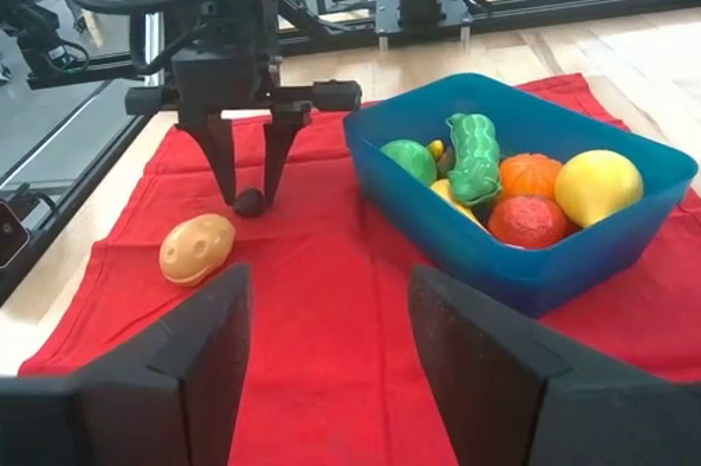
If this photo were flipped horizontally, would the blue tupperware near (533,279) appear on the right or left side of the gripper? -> left
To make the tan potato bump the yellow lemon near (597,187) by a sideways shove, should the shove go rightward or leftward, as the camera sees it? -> rightward
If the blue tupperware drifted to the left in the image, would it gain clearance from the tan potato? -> no
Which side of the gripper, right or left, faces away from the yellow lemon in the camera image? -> left
